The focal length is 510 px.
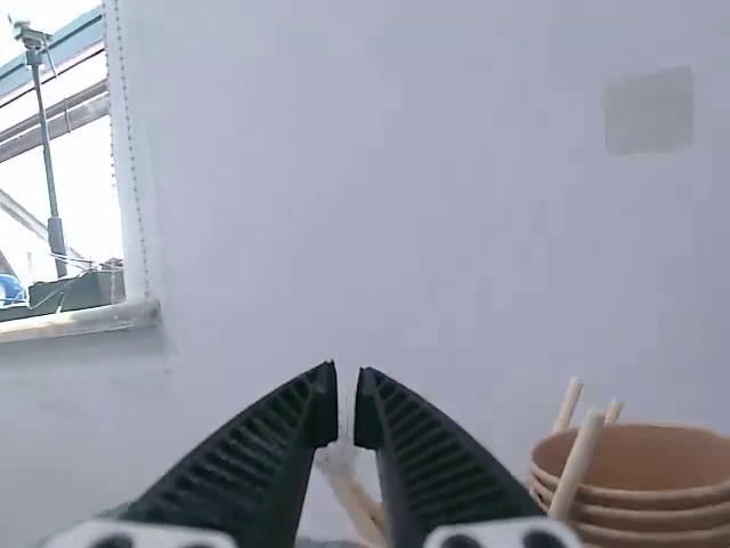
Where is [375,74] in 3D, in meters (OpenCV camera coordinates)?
(0.000, -0.194, 0.500)

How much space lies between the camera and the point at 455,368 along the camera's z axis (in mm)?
476

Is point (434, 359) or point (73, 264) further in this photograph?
point (73, 264)

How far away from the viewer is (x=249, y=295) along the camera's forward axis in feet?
1.969

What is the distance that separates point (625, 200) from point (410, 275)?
0.194 metres

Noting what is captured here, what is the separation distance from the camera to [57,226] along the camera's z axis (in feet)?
2.947

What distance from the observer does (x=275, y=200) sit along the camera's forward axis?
0.571 metres

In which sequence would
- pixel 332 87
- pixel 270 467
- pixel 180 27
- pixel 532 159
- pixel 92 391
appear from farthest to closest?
pixel 92 391 > pixel 180 27 > pixel 332 87 > pixel 532 159 > pixel 270 467

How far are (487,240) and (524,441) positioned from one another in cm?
17.8

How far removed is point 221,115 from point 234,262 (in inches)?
6.83

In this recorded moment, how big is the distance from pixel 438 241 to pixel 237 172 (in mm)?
267

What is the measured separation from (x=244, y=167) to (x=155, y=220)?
170mm

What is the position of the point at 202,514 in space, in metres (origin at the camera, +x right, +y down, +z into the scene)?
(-0.026, 0.036, 0.079)

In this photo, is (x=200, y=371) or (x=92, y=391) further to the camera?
(x=92, y=391)

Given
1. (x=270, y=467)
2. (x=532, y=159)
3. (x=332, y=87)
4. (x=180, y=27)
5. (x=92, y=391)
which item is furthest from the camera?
(x=92, y=391)

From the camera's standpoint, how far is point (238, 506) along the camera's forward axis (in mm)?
81

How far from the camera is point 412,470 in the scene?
0.300 ft

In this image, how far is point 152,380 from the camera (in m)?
0.695

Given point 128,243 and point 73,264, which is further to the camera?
point 73,264

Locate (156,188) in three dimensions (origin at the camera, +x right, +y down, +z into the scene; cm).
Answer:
(-28.7, -11.2, 67.5)

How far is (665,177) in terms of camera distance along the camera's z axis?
38.0 centimetres

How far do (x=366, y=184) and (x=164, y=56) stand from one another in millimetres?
357

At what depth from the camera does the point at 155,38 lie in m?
0.672
